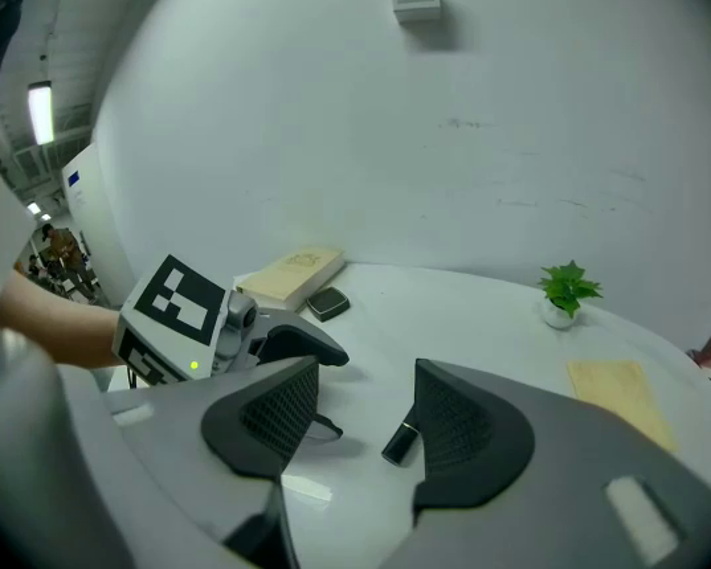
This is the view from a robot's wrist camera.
I'd like to know the distance between pixel column 242, row 164 and the black tube seen at column 399, row 443. (in inches)
=> approximately 27.6 inches
Camera-to-pixel column 475, row 305 range? (in inches)
=> approximately 13.2 inches
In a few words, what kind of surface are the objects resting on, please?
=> A white tabletop with a curved edge
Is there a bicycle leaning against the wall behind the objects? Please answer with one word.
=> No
Are the camera and the black tube seen at column 399, row 443 less than 3 inches apart? (Y/N)
=> N
Depth of pixel column 242, row 164 from the viewer? (in inches)
=> approximately 19.1 inches
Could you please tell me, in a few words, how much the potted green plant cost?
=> Sorry, the photo can't show that.
